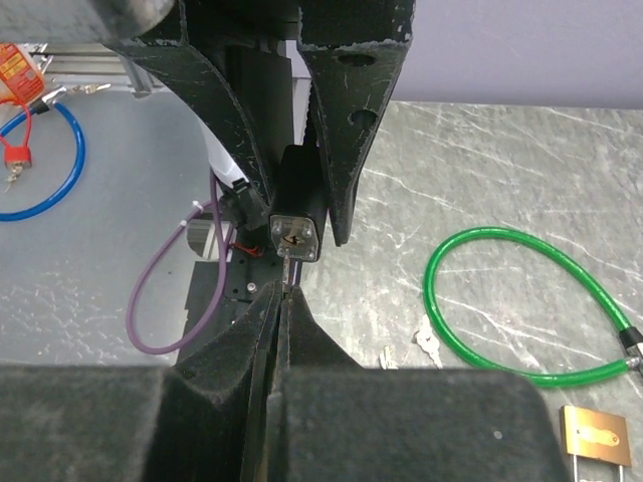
Q: From this vantage point, how far off is pixel (334, 71)? Measure in mm. Answer in JSON.
A: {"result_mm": 96}
Q: Which lies at the greater depth: pixel (395, 118) or pixel (158, 402)? Answer in JSON.
A: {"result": "pixel (395, 118)"}
Q: I'd like to know which is nearer the camera: pixel (577, 33) or pixel (429, 93). Answer in JSON.
A: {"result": "pixel (577, 33)"}
Q: Could you tell me how far apart pixel (334, 71) and pixel (429, 93) really are? Measure in mm. Answer in JSON.
A: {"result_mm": 660}
Q: how far away is pixel (39, 162) from the camera in this shot
Measure in mm. Answer in JSON.
A: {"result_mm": 641}
